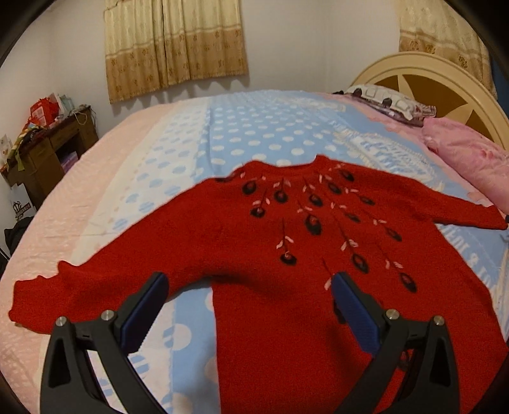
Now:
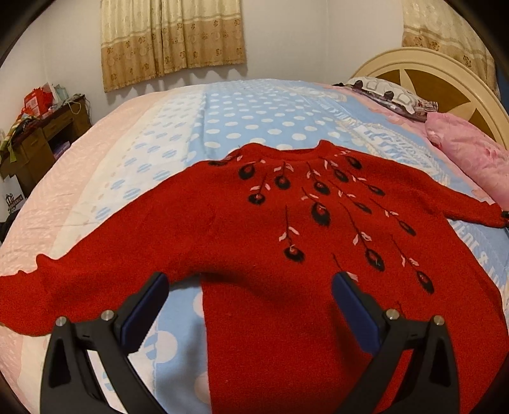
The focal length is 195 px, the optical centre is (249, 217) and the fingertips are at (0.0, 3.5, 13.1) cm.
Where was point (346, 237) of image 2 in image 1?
[335, 244]
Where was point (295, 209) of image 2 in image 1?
[291, 220]
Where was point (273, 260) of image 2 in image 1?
[272, 265]
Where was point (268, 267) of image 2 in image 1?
[268, 271]
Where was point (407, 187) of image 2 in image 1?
[397, 195]
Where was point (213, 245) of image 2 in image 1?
[221, 252]
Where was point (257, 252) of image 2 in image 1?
[258, 258]
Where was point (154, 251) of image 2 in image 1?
[169, 258]
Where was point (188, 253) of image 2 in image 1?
[199, 260]
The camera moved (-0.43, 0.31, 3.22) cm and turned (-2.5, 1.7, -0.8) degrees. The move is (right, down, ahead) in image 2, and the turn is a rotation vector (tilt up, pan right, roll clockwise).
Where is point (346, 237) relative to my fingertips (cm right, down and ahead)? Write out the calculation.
In image 1: (335, 244)
Lens distortion: small
Corrected for the turn = (335, 244) rotated by (2.5, -1.7, 0.8) degrees = (327, 236)
Parallax in x = 327 - 346 = -19 px
Pixels from centre = 327 - 249 = 78 px
Depth = (focal length · move right - pixels from centre · move ahead) / parallax = (195 · (-0.43) - 78 · 3.22) / (-19) = (-83.85 - 251.16) / (-19) = -335.01 / (-19) = 17.6 cm
Right of the camera ≈ 9.6 cm
Down from the camera ≈ 1.9 cm
Offset = (right, down, depth) - fingertips = (9.6, 1.9, 17.6) - (0.0, 3.5, 13.1) = (9.6, -1.6, 4.5) cm
Is that point where the fingertips would close? no
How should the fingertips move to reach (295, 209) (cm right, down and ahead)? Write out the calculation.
In image 1: (291, 220)
Lens distortion: small
Corrected for the turn = (291, 220) rotated by (2.5, -1.7, 0.8) degrees = (285, 212)
Parallax in x = 285 - 295 = -10 px
Pixels from centre = 285 - 249 = 36 px
Depth = (focal length · move right - pixels from centre · move ahead) / parallax = (195 · (-0.43) - 36 · 3.22) / (-10) = (-83.85 - 115.92) / (-10) = -199.77 / (-10) = 20.0 cm
Right of the camera = (x - centre x) · depth / focal length = (295 - 249) · 20.0 / 195 = 4.7 cm
Down from the camera = (y - centre y) · depth / focal length = (209 - 217) · 20.0 / 195 = -0.8 cm
Offset = (right, down, depth) - fingertips = (4.7, -0.8, 20.0) - (0.0, 3.5, 13.1) = (4.7, -4.3, 6.9) cm
Is that point where the fingertips would close? no
